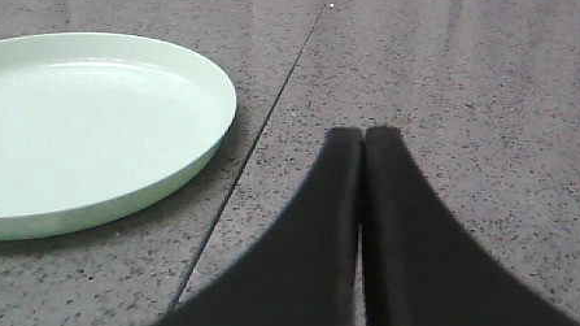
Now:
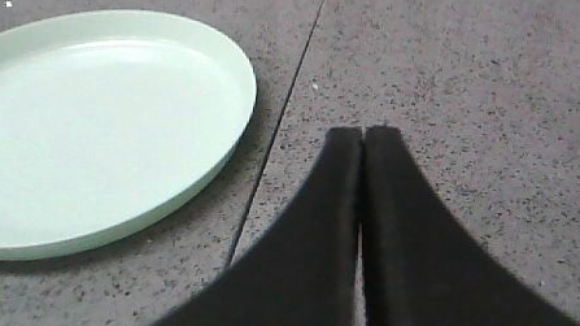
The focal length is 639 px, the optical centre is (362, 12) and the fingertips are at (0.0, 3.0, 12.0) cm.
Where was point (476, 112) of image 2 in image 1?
[451, 145]
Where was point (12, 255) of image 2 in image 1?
out of view
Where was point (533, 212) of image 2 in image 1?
[505, 231]
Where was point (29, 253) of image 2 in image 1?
out of view
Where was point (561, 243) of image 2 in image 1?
[532, 258]
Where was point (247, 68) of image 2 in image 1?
[228, 87]
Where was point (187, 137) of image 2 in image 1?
[162, 146]
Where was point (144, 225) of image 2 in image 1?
[113, 217]
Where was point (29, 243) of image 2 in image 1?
out of view
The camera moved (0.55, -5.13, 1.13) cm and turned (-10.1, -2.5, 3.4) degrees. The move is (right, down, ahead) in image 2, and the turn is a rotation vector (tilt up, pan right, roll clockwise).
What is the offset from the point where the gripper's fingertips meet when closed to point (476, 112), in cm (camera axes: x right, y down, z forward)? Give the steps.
In image 1: (451, 145)
Lens distortion: small
With the camera's turn undone = (451, 145) rotated by (10.1, 2.5, -3.4) degrees = (482, 25)
Parallax in y = 25 - 112 = -87 px
Pixels from centre = 25 - 12 = 13 px
Depth = (focal length * move down - pixels from centre * move ahead) / parallax = (639 * (-5.13) - 13 * 1.13) / (-87) = (-3278.07 - 14.69) / (-87) = -3292.76 / (-87) = 37.8 cm
Right of the camera = (x - centre x) * depth / focal length = (476 - 362) * 37.8 / 639 = 6.7 cm
Down from the camera = (y - centre y) * depth / focal length = (112 - 12) * 37.8 / 639 = 5.9 cm
From the fingertips = (right, down, depth) - fingertips = (6.7, 5.9, 37.8) - (0.0, 3.0, 12.0) = (6.7, 2.9, 25.8) cm
Would closing now pinch that exact spot? no
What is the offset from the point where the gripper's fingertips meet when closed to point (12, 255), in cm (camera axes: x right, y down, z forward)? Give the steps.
In image 1: out of view, so can't triangulate
Depth ~ 26.7 cm
Right of the camera ~ -14.4 cm
Down from the camera ~ 10.0 cm
From the fingertips = (right, down, depth) - fingertips = (-14.4, 10.0, 26.7) - (0.0, 3.0, 12.0) = (-14.4, 7.0, 14.7) cm
Would closing now pinch that exact spot? no
